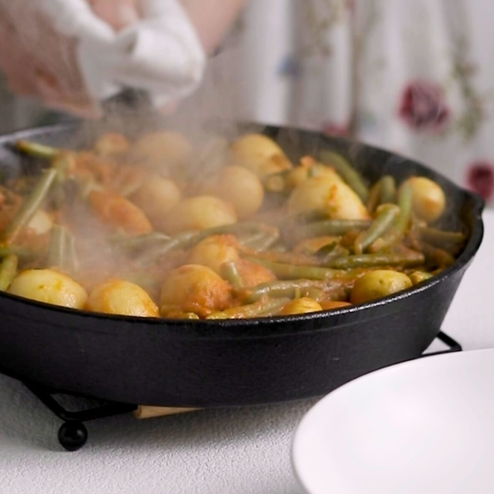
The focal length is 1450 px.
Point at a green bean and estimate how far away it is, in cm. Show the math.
Position in the image: (293, 288)
Edge pixels: (241, 294), (353, 282)
Size in pixels = √((353 − 241)² + (294 − 282)²) = 113 px
True size ≈ 5.5 cm
Depth = focal length × true size / size in pixels = 1450 × 5.5 / 113 = 70.6 cm
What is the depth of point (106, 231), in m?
0.787
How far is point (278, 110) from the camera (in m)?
1.271
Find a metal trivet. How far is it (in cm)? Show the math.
Position in the image: (77, 419)
Edge pixels: (57, 416), (460, 346)
Size in pixels = √((460 − 57)² + (416 − 346)²) = 409 px
True size ≈ 19.2 cm
Depth = focal length × true size / size in pixels = 1450 × 19.2 / 409 = 68.1 cm
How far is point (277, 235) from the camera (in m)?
0.782
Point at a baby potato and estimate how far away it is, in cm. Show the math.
Position in the image: (49, 288)
Edge pixels: (13, 280), (87, 296)
Size in pixels = √((87 − 13)² + (296 − 280)²) = 76 px
True size ≈ 3.7 cm
Depth = focal length × true size / size in pixels = 1450 × 3.7 / 76 = 70.6 cm
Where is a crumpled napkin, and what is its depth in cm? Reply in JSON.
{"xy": [133, 46], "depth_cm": 85.3}
